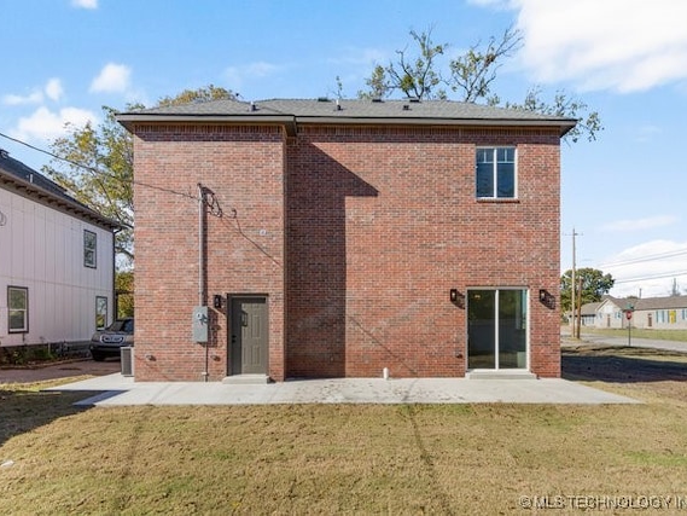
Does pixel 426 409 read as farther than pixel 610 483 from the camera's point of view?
Yes

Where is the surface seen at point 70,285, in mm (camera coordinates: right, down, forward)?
(-11312, 1150, 20977)

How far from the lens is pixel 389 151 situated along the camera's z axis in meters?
13.0

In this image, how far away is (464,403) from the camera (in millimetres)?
9577

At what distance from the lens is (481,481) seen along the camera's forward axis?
5.49 meters

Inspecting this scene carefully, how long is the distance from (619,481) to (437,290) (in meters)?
7.50

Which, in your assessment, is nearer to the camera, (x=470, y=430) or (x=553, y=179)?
(x=470, y=430)

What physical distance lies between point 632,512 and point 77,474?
19.3ft

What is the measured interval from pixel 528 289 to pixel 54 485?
10.9 meters

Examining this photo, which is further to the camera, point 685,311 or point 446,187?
point 685,311

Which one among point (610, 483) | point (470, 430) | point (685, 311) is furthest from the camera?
point (685, 311)

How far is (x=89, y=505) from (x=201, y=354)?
7106 millimetres

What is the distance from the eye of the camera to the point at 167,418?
8399 mm

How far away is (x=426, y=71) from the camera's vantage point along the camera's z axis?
87.4ft

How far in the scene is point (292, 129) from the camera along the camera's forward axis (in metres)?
12.6

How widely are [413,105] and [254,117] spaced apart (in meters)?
5.53

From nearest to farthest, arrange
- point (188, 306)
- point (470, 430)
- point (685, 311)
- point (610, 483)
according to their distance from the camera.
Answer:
point (610, 483) → point (470, 430) → point (188, 306) → point (685, 311)

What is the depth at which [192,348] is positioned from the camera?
1196 cm

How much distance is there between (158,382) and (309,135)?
280 inches

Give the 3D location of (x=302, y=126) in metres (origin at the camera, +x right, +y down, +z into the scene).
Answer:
(-1.05, -3.39, 12.90)

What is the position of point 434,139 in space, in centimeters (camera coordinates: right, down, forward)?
(236, -308, 1298)

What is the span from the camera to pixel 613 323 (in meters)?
73.3

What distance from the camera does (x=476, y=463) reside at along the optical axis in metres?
6.10
